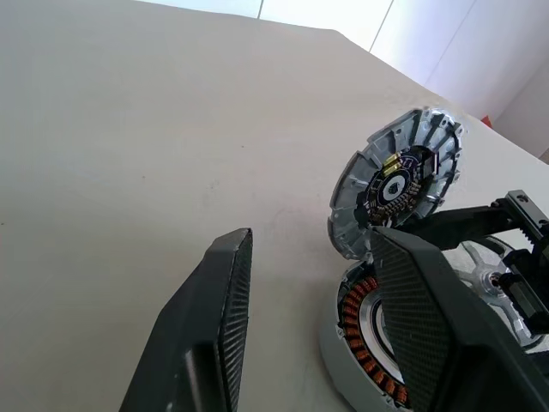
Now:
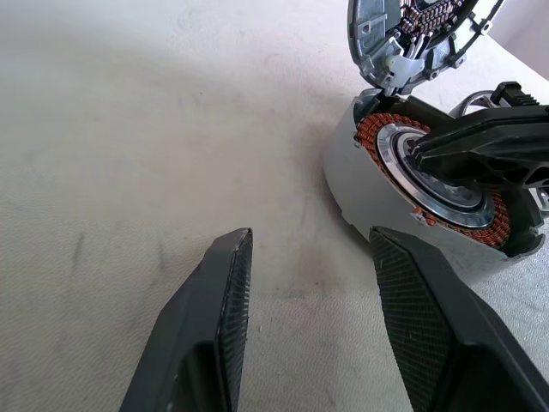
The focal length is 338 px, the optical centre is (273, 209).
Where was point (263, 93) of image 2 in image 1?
[271, 260]
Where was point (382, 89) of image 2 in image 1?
[364, 261]
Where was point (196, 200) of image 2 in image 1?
hidden
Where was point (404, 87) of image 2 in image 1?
hidden
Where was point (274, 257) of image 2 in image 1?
out of view
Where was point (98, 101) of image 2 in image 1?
[148, 303]
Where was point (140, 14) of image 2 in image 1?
[174, 201]
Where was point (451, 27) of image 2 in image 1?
[412, 206]
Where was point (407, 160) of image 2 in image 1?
[383, 331]
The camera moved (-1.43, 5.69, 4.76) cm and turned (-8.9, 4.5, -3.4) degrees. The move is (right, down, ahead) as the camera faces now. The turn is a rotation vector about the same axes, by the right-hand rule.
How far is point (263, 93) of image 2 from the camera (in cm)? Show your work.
In image 1: (271, 260)
Lens distortion: small
Without the rotation = (271, 260) rotated by (8.9, -4.5, 3.4) degrees = (243, 206)
Disparity in y = 206 - 93 = 113 px
Pixels from centre = 206 - 209 = -3 px
Depth = (focal length * move down - pixels from centre * move ahead) / disparity = (338 * 5.69 - (-3) * 4.76) / 113 = (1923.22 - (-14.28)) / 113 = 1937.5 / 113 = 17.1 cm
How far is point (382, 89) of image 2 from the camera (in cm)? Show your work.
In image 1: (364, 261)
Lens distortion: small
Without the rotation = (364, 261) rotated by (8.9, -4.5, 3.4) degrees = (333, 212)
Disparity in y = 212 - 89 = 123 px
Pixels from centre = 212 - 209 = 3 px
Depth = (focal length * move down - pixels from centre * move ahead) / disparity = (338 * 5.69 - 3 * 4.76) / 123 = (1923.22 - 14.28) / 123 = 1908.94 / 123 = 15.5 cm
